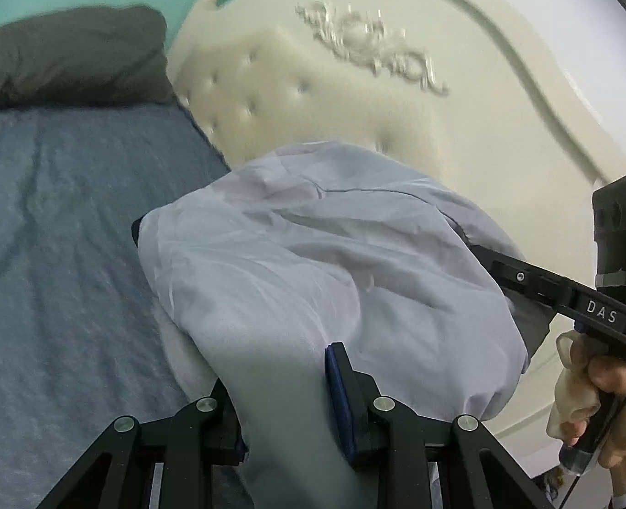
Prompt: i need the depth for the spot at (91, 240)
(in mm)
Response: 285 millimetres

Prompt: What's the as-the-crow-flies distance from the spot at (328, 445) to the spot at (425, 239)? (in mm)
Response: 136 millimetres

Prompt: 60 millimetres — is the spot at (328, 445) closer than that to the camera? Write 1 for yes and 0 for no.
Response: 0

